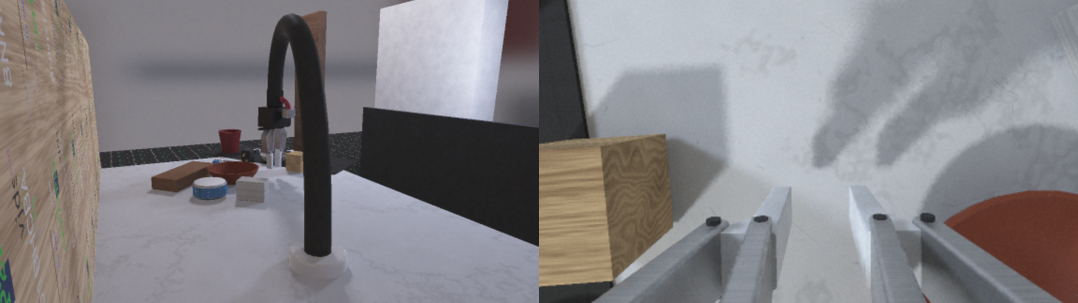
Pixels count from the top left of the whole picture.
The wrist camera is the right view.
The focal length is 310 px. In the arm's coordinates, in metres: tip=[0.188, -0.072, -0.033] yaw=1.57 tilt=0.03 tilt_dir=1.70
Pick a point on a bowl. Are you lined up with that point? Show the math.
Bowl: pixel (1058, 250)
Where the gripper would land: (818, 187)
Error right in the picture ≈ 0.135 m
Error up in the picture ≈ -0.037 m
Picture right, in the arm's axes = (cos(yaw), sin(yaw)) = (cos(1.57), sin(1.57)) = (0.001, 1.000)
Picture up, in the arm's axes = (-sin(yaw), cos(yaw)) = (-1.000, 0.001)
Move = error right · picture right + error up · picture up = 0.135 · (0.001, 1.000) + (-0.037) · (-1.000, 0.001) = (0.037, 0.135) m
New position = tip + move = (0.188, -0.072) + (0.037, 0.135) = (0.225, 0.063) m
Length of the move = √(0.037² + 0.135²) = 0.140 m
Lined up (within 0.02 m)? 0.140 ≥ 0.02, so no
